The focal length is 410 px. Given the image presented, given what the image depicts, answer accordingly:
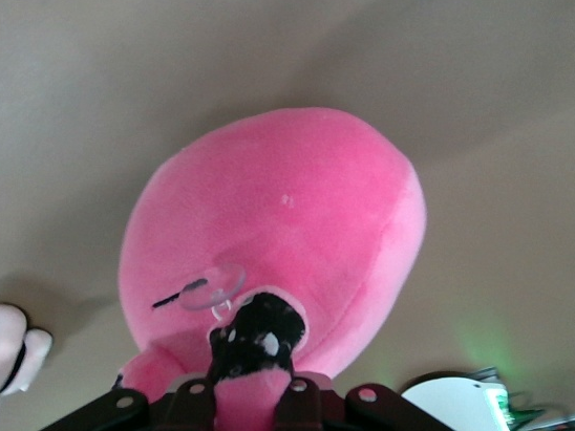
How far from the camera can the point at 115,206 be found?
1.408 feet

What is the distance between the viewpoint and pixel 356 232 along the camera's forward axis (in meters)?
0.182

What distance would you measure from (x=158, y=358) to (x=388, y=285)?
0.349ft

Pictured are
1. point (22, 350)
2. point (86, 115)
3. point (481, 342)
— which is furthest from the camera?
point (481, 342)

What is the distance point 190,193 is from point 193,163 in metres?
0.021

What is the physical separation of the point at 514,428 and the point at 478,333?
9.69 inches

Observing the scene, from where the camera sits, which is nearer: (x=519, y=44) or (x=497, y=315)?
(x=519, y=44)

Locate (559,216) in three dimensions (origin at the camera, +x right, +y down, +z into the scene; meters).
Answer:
(0.294, 0.001, 0.438)

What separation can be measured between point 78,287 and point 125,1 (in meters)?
0.347

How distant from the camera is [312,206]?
18.2cm

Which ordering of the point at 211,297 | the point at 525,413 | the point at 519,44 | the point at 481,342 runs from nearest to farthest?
the point at 211,297, the point at 519,44, the point at 481,342, the point at 525,413

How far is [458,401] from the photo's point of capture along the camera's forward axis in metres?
0.583

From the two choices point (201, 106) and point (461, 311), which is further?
point (461, 311)

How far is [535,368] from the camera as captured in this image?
0.601 metres

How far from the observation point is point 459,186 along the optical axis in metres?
0.416

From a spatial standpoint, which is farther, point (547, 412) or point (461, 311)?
point (547, 412)

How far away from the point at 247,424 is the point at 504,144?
374 mm

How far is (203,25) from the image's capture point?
1.065ft

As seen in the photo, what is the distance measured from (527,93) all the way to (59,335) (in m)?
0.627

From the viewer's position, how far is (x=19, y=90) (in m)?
0.356

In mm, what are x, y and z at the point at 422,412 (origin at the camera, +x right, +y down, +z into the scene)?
(35, 52, 107)

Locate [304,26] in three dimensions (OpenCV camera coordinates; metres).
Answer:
(0.014, -0.154, 0.325)

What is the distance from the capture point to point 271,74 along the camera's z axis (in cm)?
34.8
